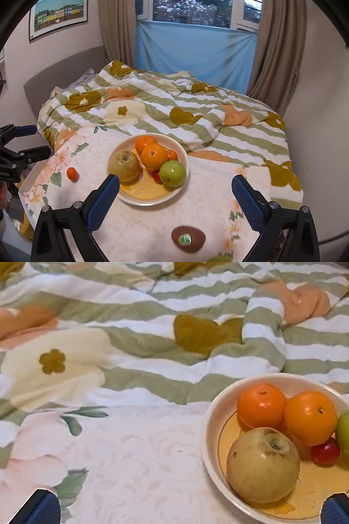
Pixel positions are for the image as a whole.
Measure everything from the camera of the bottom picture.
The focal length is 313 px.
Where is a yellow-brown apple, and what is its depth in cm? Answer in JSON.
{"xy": [263, 464], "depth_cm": 26.4}
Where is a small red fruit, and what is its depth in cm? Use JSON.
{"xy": [324, 452], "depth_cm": 31.4}
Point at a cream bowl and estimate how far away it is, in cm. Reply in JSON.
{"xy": [212, 450], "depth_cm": 32.6}
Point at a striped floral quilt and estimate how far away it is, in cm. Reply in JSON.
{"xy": [94, 338], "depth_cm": 71.0}
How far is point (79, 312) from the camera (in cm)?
82.2
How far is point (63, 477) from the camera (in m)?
0.32
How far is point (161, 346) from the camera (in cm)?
73.3
